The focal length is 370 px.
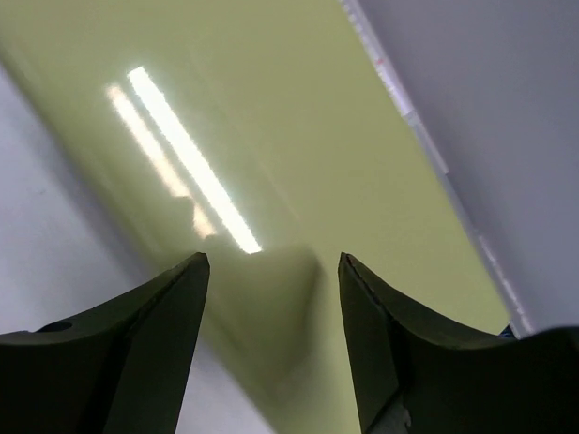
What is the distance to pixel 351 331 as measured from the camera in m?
0.121

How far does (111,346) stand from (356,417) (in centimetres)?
14.5

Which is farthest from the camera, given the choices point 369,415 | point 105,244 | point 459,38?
point 459,38

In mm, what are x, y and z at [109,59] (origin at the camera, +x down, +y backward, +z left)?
(-61, -142, 70)

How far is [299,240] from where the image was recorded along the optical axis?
0.550ft

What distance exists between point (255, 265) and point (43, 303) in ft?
0.826

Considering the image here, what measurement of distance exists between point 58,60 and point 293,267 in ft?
0.406

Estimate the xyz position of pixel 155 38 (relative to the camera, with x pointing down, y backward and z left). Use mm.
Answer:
(-72, -148, 54)

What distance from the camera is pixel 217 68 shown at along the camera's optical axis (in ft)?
0.513

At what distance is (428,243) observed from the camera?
0.628 feet

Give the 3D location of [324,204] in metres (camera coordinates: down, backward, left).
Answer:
(-0.006, -0.172, -0.016)

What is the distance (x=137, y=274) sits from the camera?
0.336 metres

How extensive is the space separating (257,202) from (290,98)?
0.163ft

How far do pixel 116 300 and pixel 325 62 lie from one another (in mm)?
138

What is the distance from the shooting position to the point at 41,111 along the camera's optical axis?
0.139m

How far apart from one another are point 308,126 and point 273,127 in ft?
0.055

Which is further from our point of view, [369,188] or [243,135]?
[369,188]

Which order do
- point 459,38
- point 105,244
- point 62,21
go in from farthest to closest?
point 459,38 → point 105,244 → point 62,21

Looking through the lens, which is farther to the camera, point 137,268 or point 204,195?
point 137,268

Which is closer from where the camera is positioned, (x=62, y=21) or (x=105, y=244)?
(x=62, y=21)

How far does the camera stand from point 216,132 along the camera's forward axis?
0.156 meters

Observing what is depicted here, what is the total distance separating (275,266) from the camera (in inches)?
6.45

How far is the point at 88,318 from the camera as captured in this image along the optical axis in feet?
0.265
